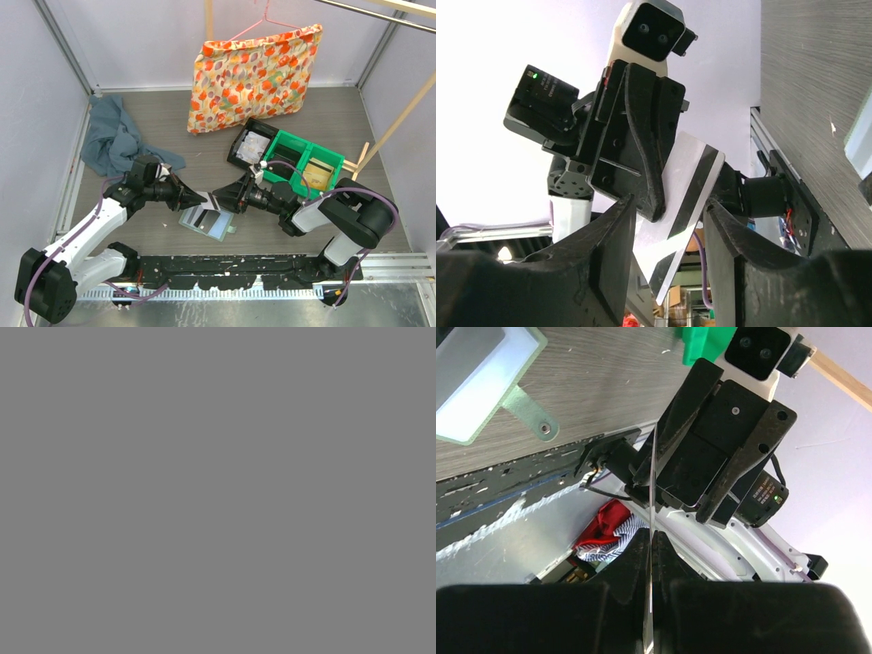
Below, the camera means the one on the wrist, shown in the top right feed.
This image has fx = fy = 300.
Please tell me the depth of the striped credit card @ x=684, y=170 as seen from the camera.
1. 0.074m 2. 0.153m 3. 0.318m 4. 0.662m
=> 2
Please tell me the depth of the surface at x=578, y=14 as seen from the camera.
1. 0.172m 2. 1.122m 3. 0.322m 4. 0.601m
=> 4
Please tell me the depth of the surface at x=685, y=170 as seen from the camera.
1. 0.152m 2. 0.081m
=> 1
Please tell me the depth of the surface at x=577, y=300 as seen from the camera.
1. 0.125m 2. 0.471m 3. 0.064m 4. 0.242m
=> 3
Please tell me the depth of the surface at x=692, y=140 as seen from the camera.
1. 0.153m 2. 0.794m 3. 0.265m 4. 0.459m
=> 1
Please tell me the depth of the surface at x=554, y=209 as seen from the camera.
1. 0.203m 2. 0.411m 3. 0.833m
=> 2
